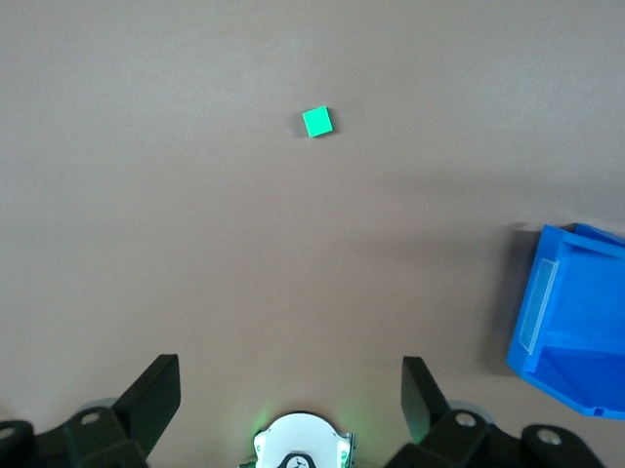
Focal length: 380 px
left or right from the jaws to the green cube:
right
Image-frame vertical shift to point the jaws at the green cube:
up
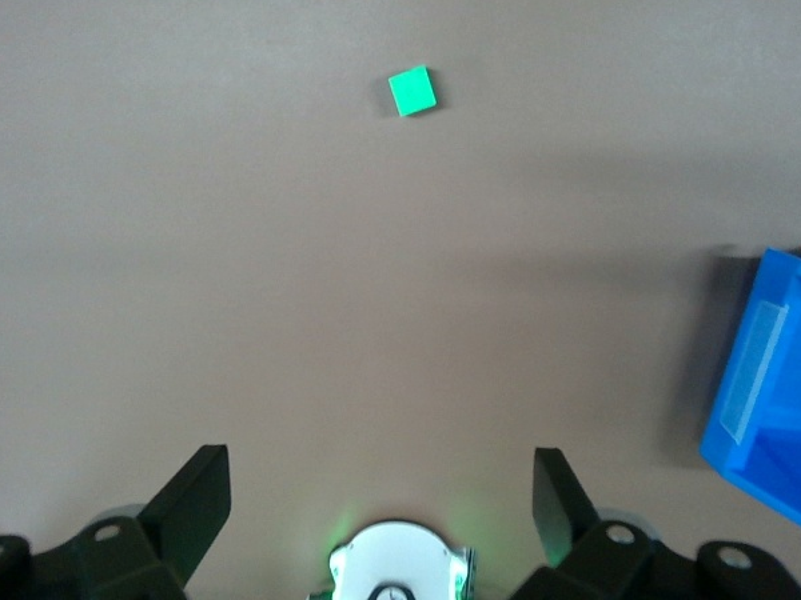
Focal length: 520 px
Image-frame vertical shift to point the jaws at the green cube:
up
